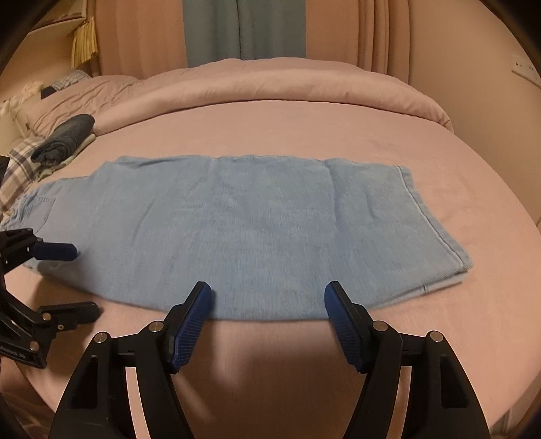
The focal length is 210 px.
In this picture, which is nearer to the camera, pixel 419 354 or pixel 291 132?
pixel 419 354

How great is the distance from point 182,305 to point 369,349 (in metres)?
0.081

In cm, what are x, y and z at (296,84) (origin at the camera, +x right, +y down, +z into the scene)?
(6.6, -35.2, 41.7)

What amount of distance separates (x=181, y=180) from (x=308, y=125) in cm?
19.8

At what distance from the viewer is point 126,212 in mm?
163

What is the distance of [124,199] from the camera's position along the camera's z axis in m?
0.175

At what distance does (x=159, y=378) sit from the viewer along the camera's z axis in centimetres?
4.4

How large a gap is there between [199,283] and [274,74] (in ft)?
1.697

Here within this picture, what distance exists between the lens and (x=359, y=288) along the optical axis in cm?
10.7

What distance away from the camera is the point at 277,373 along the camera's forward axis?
3.29 inches

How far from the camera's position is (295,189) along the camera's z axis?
0.164 meters

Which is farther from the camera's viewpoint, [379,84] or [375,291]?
[379,84]

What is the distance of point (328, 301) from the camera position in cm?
9.8

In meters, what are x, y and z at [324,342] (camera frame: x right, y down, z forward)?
(0.028, 0.058, 0.093)

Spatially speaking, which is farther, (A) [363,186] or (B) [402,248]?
(A) [363,186]

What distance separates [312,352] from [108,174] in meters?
0.295

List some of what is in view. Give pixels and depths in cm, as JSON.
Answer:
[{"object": "pants", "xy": [250, 230], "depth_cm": 14.1}, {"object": "pink bed", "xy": [287, 125], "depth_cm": 27.7}]

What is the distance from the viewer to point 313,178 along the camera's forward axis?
0.563ft
